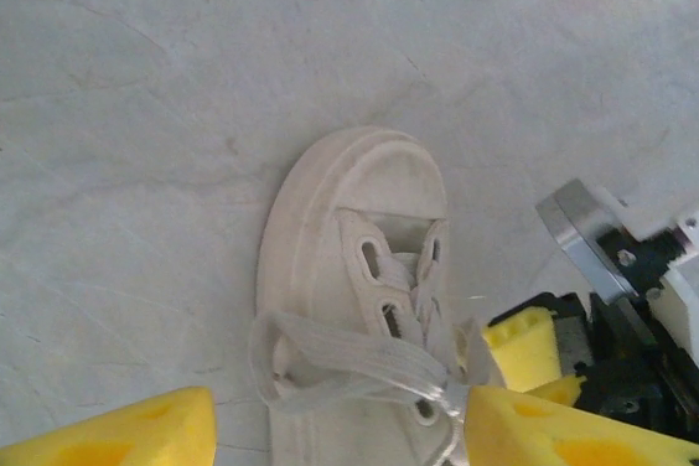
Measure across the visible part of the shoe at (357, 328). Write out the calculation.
Actual size ≈ 9.5 cm
Edge pixels: (250, 344), (447, 315)
Size in pixels = sqrt((447 - 250)^2 + (344 - 315)^2) = 199 px
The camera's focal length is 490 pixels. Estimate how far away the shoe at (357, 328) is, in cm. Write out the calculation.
Depth = focal length * actual size / size in pixels = 490 * 9.5 / 199 = 23.4 cm
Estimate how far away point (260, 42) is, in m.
0.265
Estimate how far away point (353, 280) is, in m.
0.223
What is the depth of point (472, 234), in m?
0.336
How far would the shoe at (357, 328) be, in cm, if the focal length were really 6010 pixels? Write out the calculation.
Depth = focal length * actual size / size in pixels = 6010 * 9.5 / 199 = 286.9 cm
